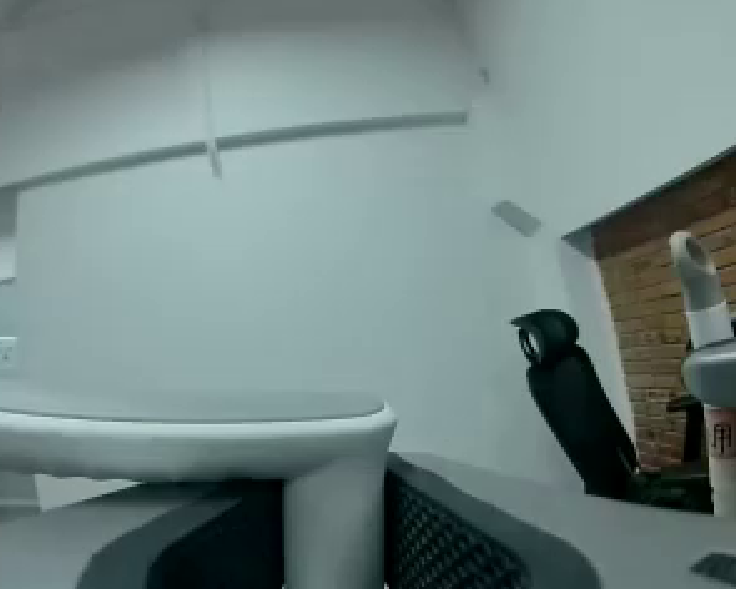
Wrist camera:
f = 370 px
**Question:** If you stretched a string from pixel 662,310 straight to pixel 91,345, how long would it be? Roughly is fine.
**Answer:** 8 feet

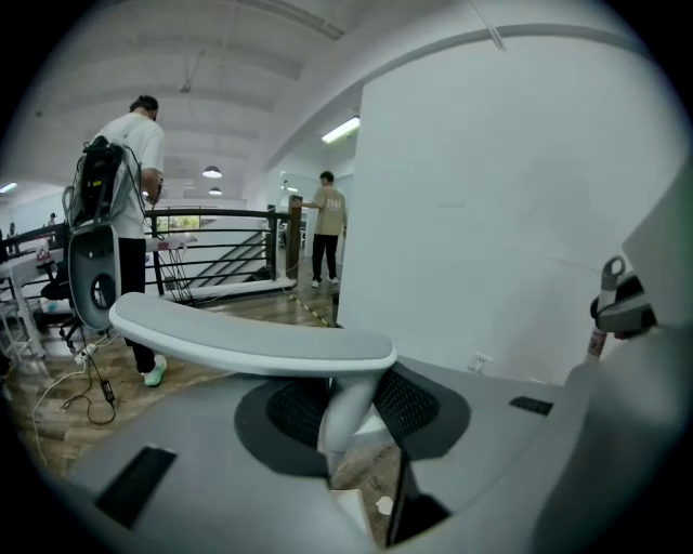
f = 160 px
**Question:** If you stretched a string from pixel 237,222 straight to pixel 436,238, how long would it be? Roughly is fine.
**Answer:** 7 feet

